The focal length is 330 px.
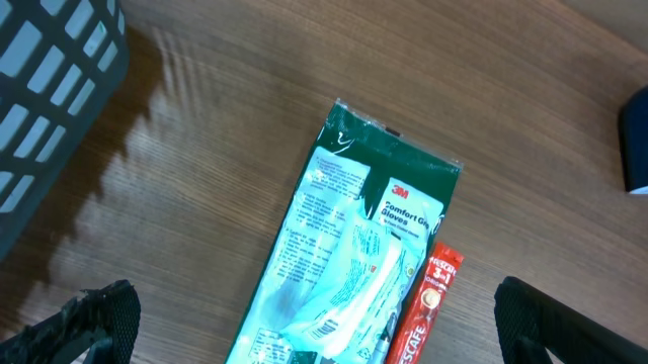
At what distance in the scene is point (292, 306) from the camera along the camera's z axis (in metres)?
0.26

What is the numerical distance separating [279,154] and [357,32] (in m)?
0.15

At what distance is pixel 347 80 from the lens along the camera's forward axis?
0.32 m

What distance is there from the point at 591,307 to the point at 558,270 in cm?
5.4

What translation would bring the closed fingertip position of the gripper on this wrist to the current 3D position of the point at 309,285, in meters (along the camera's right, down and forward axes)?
(-0.012, 0.050, 0.172)

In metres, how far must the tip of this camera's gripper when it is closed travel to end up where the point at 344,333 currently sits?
0.17

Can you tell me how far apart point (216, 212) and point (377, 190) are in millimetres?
140

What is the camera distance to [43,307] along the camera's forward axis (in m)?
0.24

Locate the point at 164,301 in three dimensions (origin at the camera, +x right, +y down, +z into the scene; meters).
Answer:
(-0.129, 0.096, 0.262)

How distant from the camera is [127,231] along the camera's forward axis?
0.864 ft

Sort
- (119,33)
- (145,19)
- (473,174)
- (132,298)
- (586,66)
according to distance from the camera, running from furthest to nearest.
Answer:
(586,66), (473,174), (145,19), (119,33), (132,298)

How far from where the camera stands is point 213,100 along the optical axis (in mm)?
291

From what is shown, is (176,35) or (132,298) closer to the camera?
(132,298)

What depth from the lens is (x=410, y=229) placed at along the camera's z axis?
295 mm

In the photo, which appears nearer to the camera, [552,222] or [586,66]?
[552,222]

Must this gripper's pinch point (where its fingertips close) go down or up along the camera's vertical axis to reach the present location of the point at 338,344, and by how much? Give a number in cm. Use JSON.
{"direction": "down", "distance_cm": 8.6}

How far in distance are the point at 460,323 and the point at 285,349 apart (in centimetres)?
16.7

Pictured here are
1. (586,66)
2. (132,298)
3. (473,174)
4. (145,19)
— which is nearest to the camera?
(132,298)

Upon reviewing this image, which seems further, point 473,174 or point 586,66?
point 586,66

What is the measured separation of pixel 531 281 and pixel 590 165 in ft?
0.50

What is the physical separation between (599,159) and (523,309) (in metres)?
0.39

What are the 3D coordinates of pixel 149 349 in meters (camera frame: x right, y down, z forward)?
(-0.138, 0.132, 0.256)

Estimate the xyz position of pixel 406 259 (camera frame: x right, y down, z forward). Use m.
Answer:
(0.066, 0.062, 0.265)

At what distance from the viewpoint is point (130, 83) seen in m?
0.28

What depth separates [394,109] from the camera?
0.32m

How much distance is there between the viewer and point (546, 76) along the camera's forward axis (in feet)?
1.20

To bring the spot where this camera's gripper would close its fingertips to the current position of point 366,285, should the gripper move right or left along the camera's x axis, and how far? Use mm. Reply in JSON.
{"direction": "right", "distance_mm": 32}
